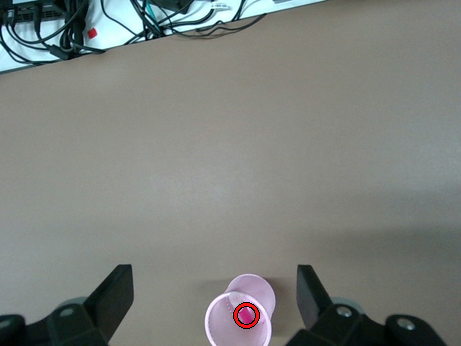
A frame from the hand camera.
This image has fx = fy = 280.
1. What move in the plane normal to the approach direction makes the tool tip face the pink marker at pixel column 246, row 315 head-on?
right: 3.1 cm / down: 17.1 cm
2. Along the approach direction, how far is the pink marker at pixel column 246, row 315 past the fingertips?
24.3 cm
